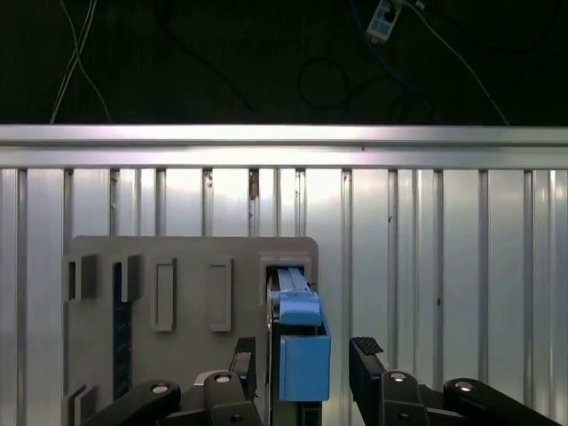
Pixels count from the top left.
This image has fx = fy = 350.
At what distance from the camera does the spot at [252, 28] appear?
1139 millimeters.

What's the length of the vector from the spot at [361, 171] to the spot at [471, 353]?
185 millimeters.

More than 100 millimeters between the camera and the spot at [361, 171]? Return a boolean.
True

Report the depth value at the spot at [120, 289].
272 millimeters.

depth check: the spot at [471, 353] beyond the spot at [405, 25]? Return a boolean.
False

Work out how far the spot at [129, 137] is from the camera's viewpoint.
300 millimeters.

